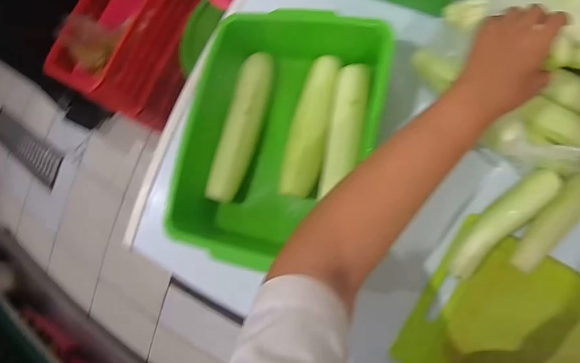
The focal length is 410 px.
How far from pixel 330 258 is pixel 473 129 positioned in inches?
6.59

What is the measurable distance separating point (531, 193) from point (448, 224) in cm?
11.0

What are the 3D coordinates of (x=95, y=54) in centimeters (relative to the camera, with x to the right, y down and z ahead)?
(-72.3, -42.7, 130.8)

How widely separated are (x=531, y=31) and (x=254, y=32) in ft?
1.173

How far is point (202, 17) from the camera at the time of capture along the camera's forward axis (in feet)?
3.866

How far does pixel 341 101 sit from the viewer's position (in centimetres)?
49.6

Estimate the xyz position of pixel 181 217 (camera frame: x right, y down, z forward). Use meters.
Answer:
(-0.137, 0.043, 0.498)

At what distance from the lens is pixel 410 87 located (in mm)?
521

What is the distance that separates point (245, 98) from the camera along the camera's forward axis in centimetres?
54.3

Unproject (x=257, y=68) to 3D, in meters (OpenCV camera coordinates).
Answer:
(-0.048, -0.150, 0.546)

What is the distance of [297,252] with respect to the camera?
0.315 metres

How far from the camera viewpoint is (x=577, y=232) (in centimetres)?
40.8

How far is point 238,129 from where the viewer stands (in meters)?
0.537

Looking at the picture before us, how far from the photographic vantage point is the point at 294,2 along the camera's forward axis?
645 mm

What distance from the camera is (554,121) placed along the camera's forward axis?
1.348 ft

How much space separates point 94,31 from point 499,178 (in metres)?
1.422
